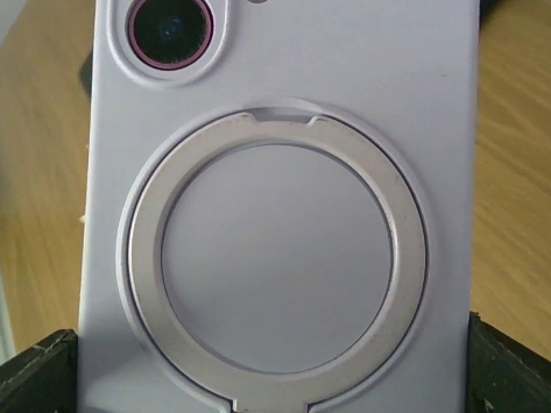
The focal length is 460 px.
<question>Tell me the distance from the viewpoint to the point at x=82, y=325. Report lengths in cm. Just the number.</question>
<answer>8.5</answer>
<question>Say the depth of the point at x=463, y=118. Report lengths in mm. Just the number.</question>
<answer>85</answer>
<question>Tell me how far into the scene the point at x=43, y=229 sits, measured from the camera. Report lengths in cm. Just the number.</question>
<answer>44.3</answer>
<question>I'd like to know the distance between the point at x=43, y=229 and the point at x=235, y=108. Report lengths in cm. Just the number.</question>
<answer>42.3</answer>
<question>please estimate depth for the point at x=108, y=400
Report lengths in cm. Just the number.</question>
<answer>8.3</answer>
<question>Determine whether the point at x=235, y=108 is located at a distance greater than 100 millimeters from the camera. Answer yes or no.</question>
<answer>no</answer>
